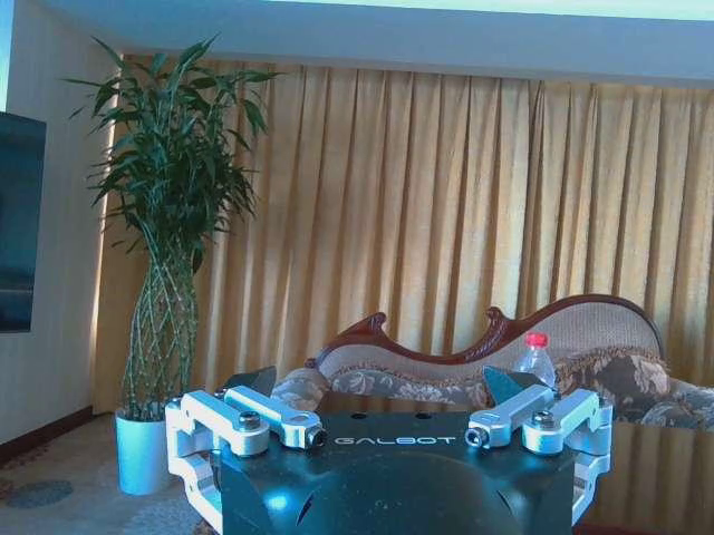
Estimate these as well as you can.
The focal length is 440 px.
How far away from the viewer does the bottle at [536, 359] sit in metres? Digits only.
0.69
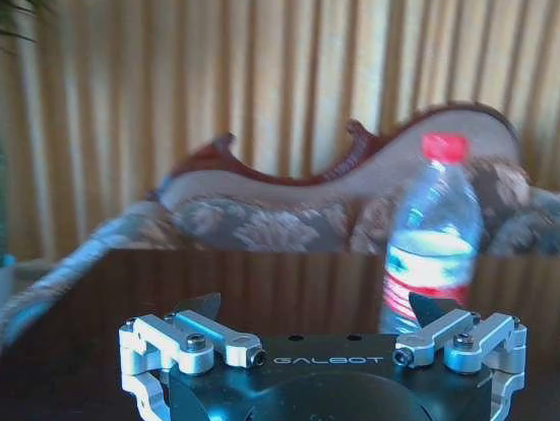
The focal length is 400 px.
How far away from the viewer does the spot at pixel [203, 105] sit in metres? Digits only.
2.22
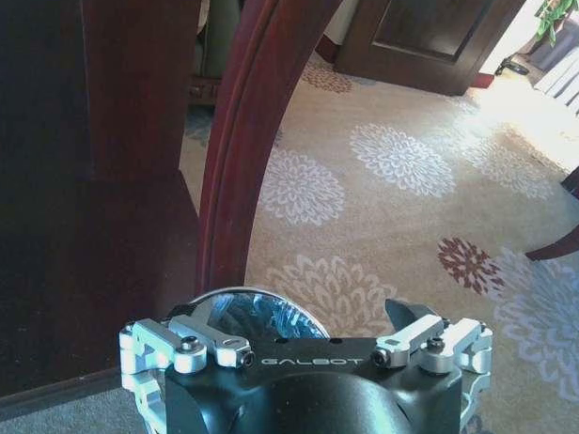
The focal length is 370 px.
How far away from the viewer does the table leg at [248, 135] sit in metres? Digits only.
0.41
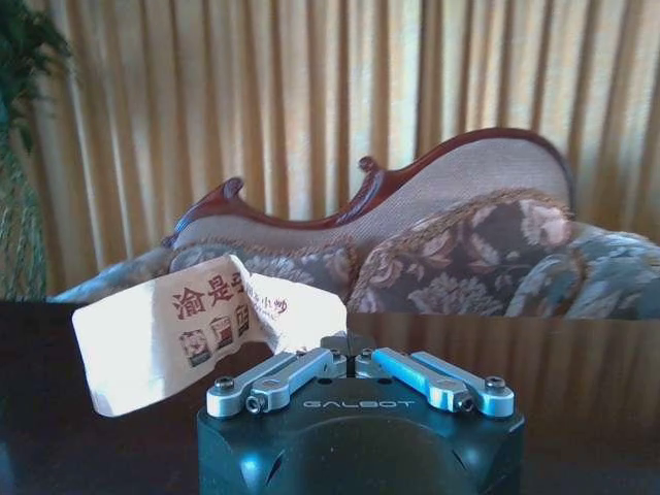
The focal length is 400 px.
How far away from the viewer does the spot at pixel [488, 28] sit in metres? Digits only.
1.97
